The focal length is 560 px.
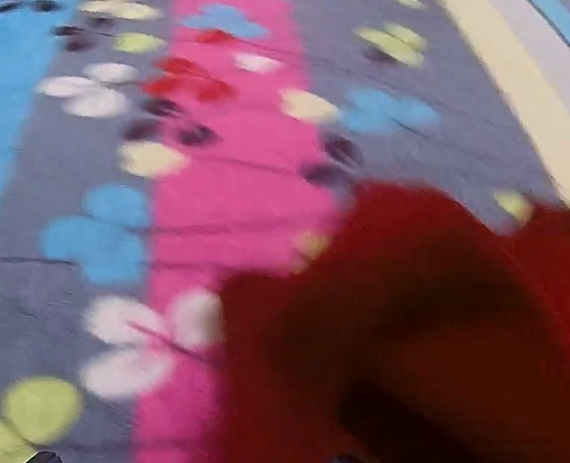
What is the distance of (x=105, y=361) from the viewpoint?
0.820 ft

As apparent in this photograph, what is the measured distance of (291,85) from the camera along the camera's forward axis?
0.438 m

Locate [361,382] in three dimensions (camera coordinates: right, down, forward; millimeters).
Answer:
(36, 68, 247)

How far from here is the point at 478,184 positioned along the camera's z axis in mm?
404

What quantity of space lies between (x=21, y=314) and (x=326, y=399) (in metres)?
0.157

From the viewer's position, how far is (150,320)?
0.271 metres

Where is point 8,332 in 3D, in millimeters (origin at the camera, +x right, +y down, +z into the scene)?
(-137, 48, 248)

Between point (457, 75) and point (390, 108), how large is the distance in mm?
121

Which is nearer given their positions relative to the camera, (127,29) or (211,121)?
(211,121)

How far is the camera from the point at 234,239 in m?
0.318

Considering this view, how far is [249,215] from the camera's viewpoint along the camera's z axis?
0.334m

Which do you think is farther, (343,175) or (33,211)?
(343,175)

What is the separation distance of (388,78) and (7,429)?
1.337 feet

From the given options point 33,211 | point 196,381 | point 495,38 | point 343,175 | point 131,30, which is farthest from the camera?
point 495,38

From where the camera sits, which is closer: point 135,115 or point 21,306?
point 21,306

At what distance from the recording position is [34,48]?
419mm

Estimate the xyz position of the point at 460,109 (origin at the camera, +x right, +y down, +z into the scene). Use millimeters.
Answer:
(157, -111, 470)

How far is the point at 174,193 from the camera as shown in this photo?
334 millimetres

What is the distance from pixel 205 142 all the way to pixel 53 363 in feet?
0.615

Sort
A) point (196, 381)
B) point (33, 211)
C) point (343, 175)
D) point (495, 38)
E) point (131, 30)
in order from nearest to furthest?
point (196, 381), point (33, 211), point (343, 175), point (131, 30), point (495, 38)

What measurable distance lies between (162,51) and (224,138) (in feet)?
0.409

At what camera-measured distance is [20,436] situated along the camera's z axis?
0.704ft

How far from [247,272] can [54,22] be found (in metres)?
0.323
